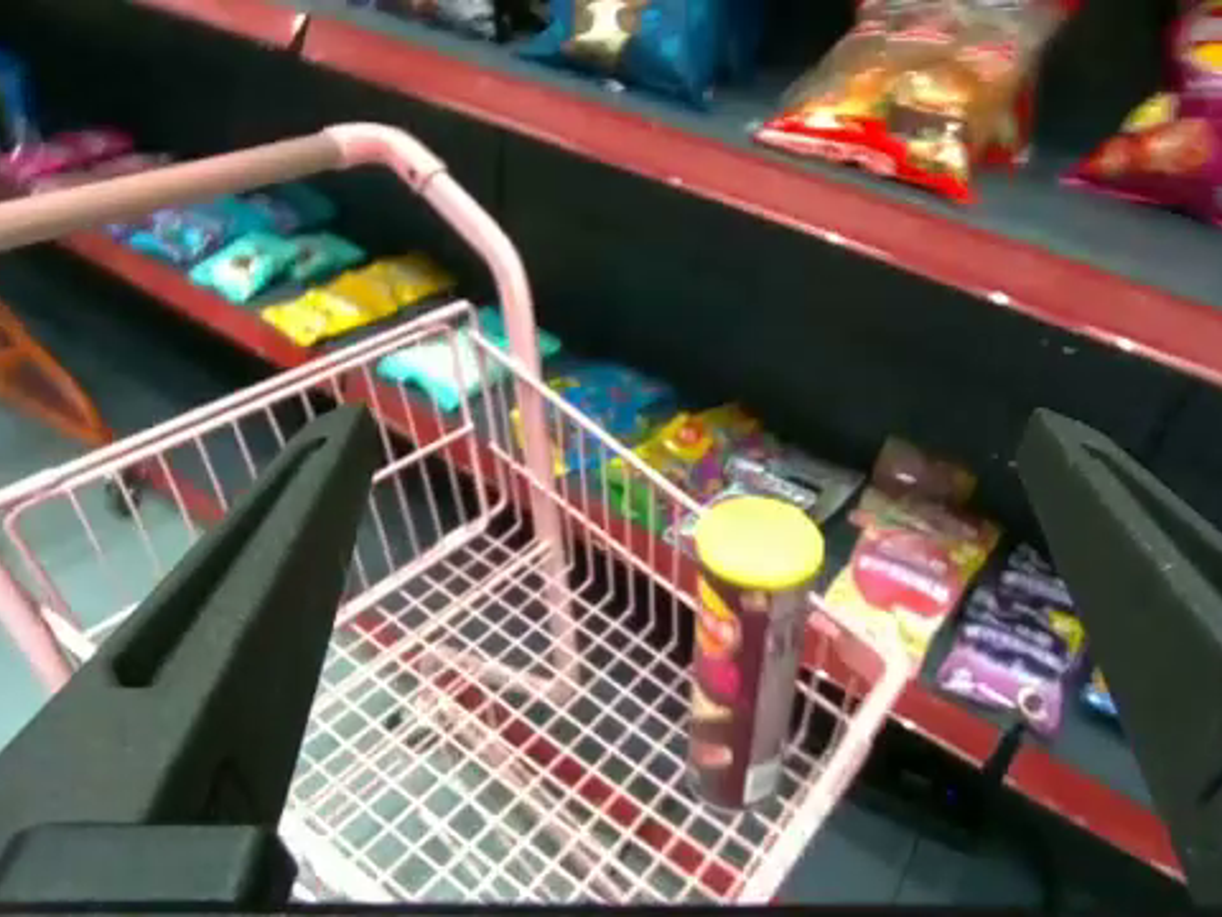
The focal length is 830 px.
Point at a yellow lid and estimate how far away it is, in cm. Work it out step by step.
Location: (757, 536)
Edges: (696, 543), (823, 543)
Apparent size = 823 - 696 = 127 px
True size: about 7.0 cm
Depth = focal length * true size / apparent size = 830 * 7.0 / 127 = 45.7 cm
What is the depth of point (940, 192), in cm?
59.2
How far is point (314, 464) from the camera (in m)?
0.115
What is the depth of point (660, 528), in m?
0.884
